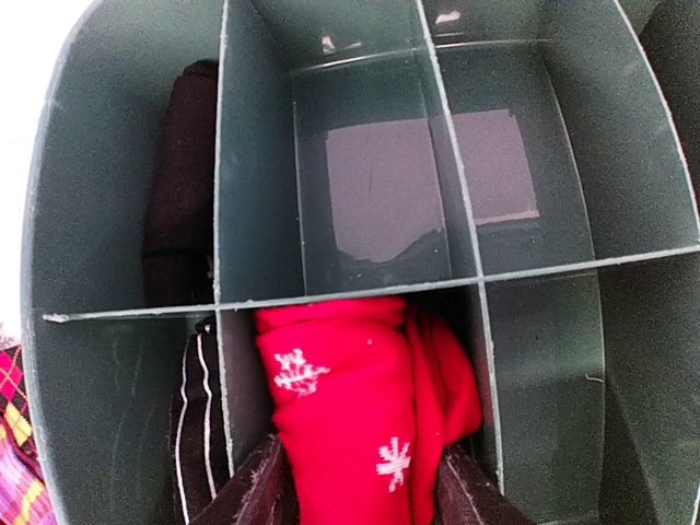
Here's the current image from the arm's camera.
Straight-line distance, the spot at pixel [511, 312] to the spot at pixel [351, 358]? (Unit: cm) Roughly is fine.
8
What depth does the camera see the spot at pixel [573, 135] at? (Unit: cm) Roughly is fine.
13
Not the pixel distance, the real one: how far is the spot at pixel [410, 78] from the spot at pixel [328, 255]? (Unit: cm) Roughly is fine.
9
